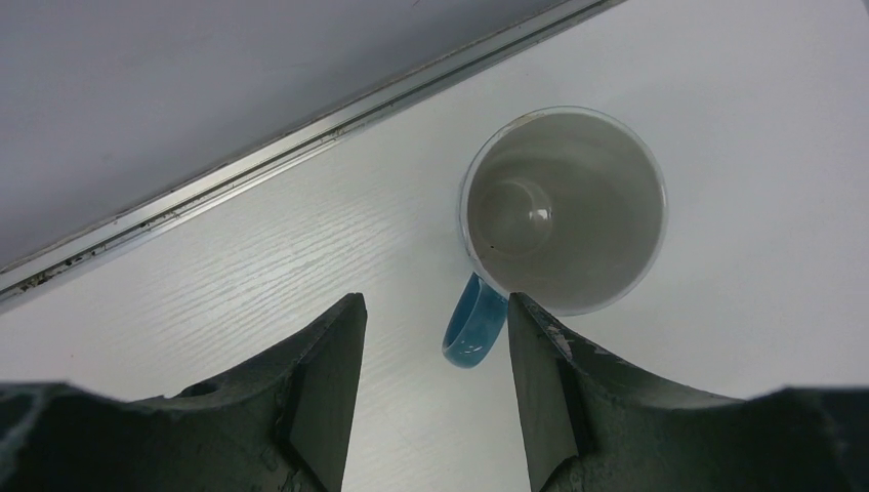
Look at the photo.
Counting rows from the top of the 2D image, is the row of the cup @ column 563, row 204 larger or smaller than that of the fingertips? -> The row number is smaller for the cup @ column 563, row 204.
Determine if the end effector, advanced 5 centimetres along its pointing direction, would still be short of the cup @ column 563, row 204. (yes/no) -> Yes
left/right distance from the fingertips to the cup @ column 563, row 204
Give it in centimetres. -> For the cup @ column 563, row 204: 7.4 centimetres to the right.
